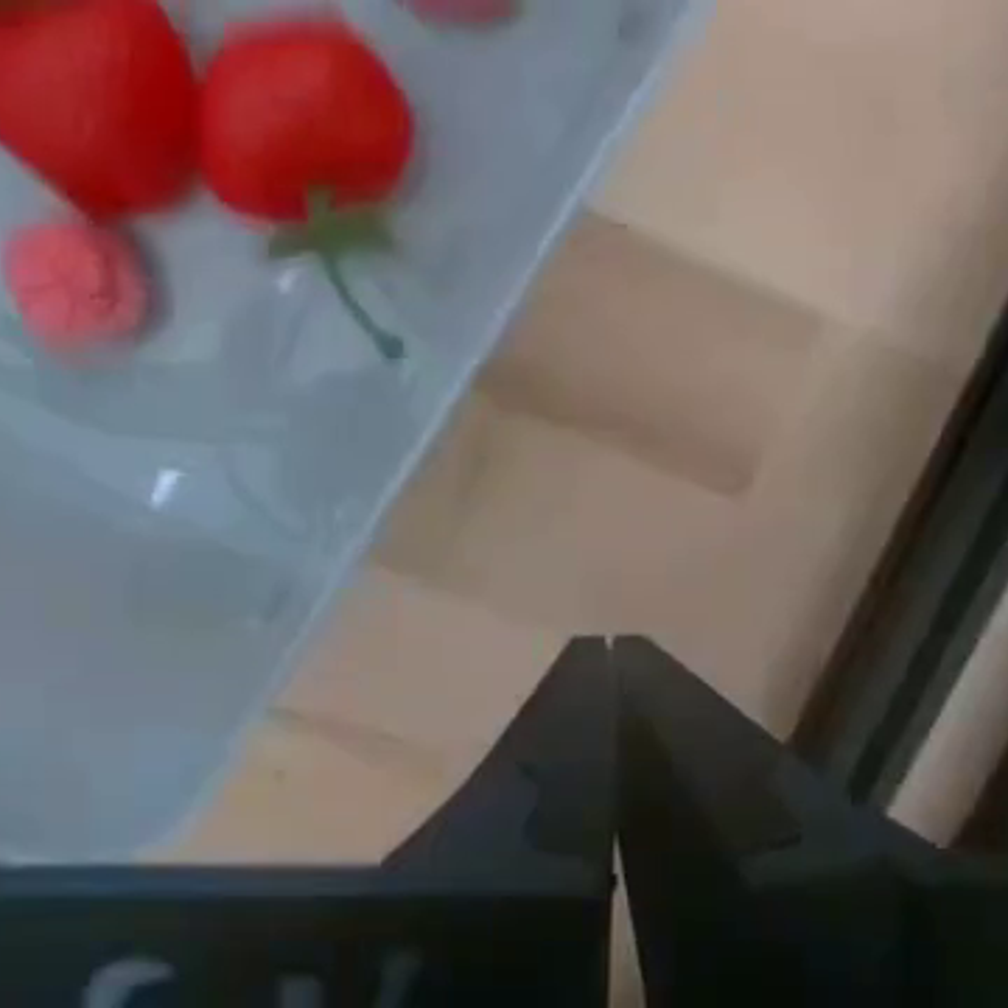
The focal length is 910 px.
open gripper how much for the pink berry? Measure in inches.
about 1.1 inches

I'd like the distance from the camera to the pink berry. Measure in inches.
about 7.5 inches

